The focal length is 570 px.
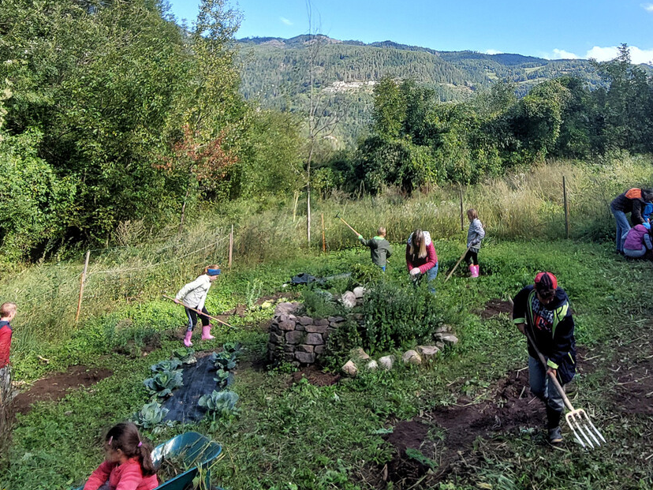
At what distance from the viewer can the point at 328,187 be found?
80.6 ft

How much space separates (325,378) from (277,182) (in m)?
17.2

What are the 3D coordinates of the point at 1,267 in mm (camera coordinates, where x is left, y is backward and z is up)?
(6039, -11959, -476)

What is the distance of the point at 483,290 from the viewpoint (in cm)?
972

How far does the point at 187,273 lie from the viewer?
40.0 feet

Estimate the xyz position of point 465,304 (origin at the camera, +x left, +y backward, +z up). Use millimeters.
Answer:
(-2224, -8761, -937)

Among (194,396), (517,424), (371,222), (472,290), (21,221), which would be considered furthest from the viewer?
(371,222)

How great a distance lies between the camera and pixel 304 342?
7115 mm

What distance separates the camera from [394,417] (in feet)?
17.9

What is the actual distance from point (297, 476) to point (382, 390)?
6.14ft

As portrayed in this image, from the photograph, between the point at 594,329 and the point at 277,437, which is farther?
the point at 594,329

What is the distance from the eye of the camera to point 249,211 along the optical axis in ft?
58.0

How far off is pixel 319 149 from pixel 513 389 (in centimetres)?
2306

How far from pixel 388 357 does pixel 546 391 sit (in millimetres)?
2386

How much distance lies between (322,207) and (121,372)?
1248cm

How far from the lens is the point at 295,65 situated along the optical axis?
68.0 feet

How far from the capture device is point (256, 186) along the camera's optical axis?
20537mm

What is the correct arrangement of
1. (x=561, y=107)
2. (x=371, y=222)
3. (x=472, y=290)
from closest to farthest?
(x=472, y=290), (x=371, y=222), (x=561, y=107)

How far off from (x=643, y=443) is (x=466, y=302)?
4.76 meters

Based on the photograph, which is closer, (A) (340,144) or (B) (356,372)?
(B) (356,372)

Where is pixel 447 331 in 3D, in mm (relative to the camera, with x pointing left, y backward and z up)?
(-1635, -7405, -1146)

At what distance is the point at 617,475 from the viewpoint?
395 centimetres

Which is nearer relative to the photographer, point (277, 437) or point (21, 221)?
point (277, 437)
